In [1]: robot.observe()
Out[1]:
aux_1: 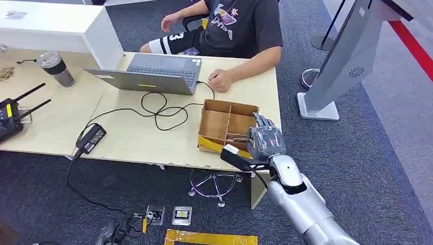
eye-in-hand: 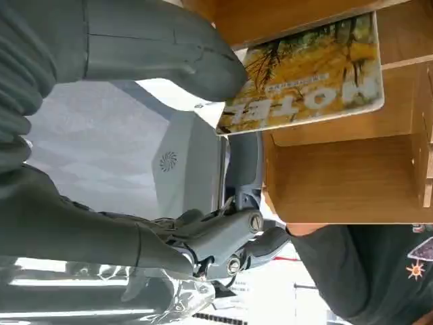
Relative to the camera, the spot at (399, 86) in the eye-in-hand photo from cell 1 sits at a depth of 172 mm.
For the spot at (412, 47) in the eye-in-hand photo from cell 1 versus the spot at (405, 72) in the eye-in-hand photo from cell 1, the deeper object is the spot at (405, 72) in the eye-in-hand photo from cell 1.
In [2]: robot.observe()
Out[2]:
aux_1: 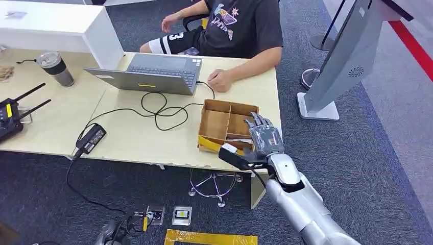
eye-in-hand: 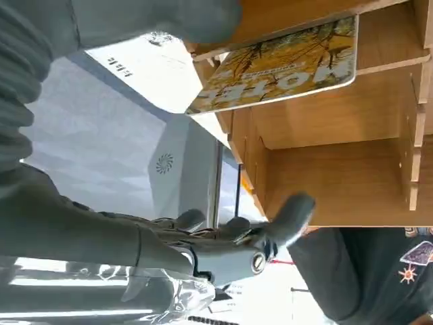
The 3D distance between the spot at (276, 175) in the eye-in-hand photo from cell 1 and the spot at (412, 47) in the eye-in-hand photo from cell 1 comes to 133 mm.
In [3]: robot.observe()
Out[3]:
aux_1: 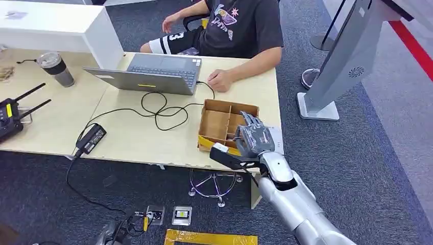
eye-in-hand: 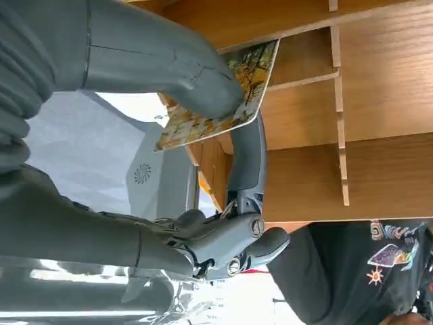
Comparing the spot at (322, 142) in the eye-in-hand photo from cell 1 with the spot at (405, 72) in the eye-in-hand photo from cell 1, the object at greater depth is the spot at (322, 142) in the eye-in-hand photo from cell 1.
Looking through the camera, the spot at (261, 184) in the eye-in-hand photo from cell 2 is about 217 mm away.
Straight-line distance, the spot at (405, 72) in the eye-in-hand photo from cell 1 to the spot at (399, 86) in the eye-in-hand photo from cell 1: 11 mm.
